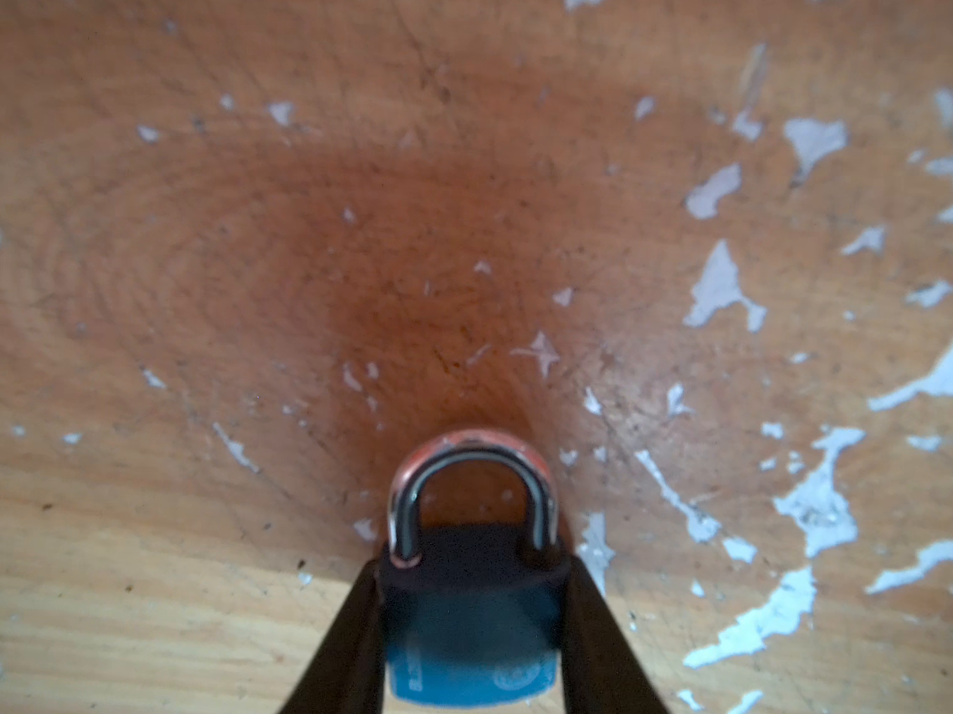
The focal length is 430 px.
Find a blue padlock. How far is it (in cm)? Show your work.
Position in the image: (469, 580)
Endpoints: (378, 568), (570, 568)
Apparent span = 570 - 378 = 192 px
Actual span ≈ 3.8 cm
Distance from the camera = focal length * actual span / apparent span = 430 * 3.8 / 192 = 8.5 cm
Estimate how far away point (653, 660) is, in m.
0.110
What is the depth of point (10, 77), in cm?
6.1
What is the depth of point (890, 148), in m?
0.065
